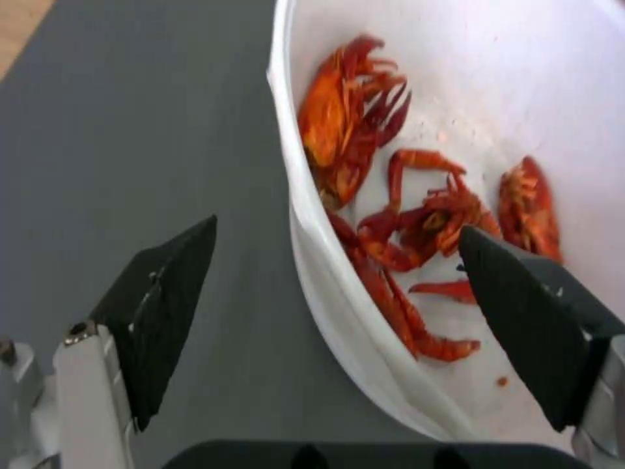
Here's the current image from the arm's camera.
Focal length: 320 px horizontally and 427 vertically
Query: Need to know the nearer one: the spot at pixel column 538, row 320 or the spot at pixel column 125, row 133.
Result: Going with the spot at pixel column 538, row 320.
Query: From this vantage point, how far off is the spot at pixel column 140, row 76?
Result: I'd say 0.218m.
Query: What depth would a depth sensor at the camera report for the spot at pixel column 431, row 256?
Result: Maybe 0.198m.
Query: In this picture, how far from the camera is the spot at pixel column 99, row 66?
Result: Roughly 0.212m from the viewpoint.
Query: Report the depth value at the spot at pixel column 561, row 139.
Result: Roughly 0.214m.
Query: Depth estimate for the spot at pixel column 351, row 241, please.
Result: Close to 0.189m.
